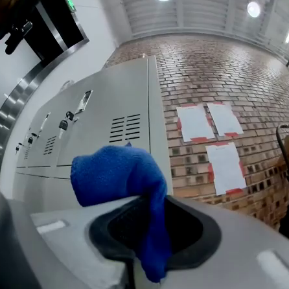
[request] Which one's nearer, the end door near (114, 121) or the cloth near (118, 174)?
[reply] The cloth, I think.
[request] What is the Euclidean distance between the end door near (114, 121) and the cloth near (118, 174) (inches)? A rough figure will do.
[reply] roughly 6 in
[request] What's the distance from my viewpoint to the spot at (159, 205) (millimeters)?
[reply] Estimated at 95 mm.
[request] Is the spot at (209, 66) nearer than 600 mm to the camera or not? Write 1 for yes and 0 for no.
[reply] 0
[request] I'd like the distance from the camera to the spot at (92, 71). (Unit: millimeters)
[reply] About 1285 mm.
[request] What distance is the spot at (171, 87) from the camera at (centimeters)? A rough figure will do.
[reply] 84 cm from the camera.
